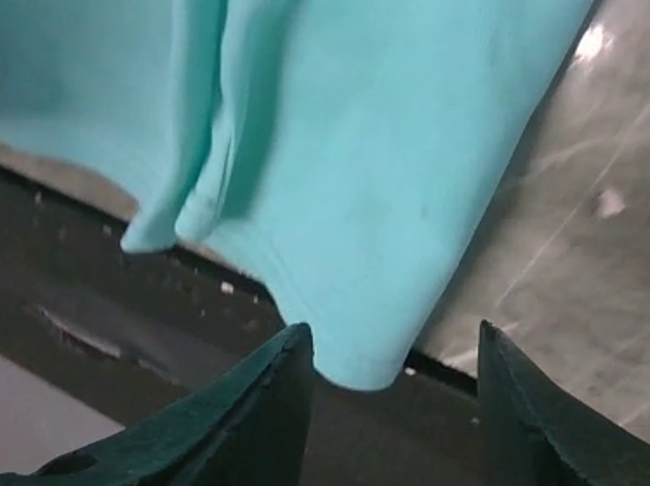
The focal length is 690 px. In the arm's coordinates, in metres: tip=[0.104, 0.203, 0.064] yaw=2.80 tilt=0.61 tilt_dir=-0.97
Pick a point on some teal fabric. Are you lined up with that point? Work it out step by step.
Teal fabric: at (301, 42)
Spot straight below the gripper: (498, 235)
Error right in the image ≈ -0.061 m
Error up in the image ≈ 0.047 m
Image right, in the arm's axes = (cos(yaw), sin(yaw)) = (cos(2.80), sin(2.80)) = (-0.942, 0.335)
Image up, in the arm's axes = (-sin(yaw), cos(yaw)) = (-0.335, -0.942)
Move = error right × image right + error up × image up = -0.061 × (-0.942, 0.335) + 0.047 × (-0.335, -0.942) = (0.042, -0.065) m
New position = tip + move = (0.104, 0.203) + (0.042, -0.065) = (0.146, 0.138) m
Distance to move = √(0.042² + (-0.065)²) = 0.077 m
Lined up (within 0.02 m)? 0.077 ≥ 0.02, so no
